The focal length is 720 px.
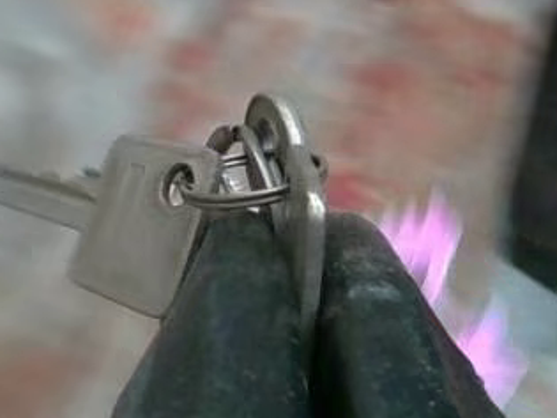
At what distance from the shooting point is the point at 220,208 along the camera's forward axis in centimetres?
8.7

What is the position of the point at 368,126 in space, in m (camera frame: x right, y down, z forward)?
(0.053, -0.049, 0.428)

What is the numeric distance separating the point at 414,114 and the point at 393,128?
0.066 feet

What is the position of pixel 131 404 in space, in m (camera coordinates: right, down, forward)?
(-0.013, 0.017, 0.061)

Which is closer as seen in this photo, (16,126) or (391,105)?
(16,126)

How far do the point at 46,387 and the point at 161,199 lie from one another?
0.913 ft

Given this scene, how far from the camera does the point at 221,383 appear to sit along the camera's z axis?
5.9cm

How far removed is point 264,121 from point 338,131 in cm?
31.8

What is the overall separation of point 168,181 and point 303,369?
47 millimetres

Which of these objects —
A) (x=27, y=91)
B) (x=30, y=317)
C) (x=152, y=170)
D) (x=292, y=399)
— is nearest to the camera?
(x=292, y=399)

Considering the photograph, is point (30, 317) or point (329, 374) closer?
point (329, 374)

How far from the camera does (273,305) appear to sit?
0.068 meters

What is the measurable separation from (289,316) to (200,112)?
274 millimetres

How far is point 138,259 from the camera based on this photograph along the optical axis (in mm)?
107

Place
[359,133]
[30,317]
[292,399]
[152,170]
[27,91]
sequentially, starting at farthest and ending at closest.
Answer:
[359,133] > [30,317] > [27,91] > [152,170] > [292,399]

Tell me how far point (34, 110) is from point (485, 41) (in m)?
0.312

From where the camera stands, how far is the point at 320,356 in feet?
0.222

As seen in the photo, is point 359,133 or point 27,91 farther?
point 359,133

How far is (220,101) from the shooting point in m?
0.339

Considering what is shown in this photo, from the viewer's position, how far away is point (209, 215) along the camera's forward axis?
93 mm

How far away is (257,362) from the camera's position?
6.1cm

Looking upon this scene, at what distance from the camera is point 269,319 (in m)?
0.066

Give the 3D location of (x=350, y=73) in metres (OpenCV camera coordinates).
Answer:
(0.039, -0.075, 0.395)
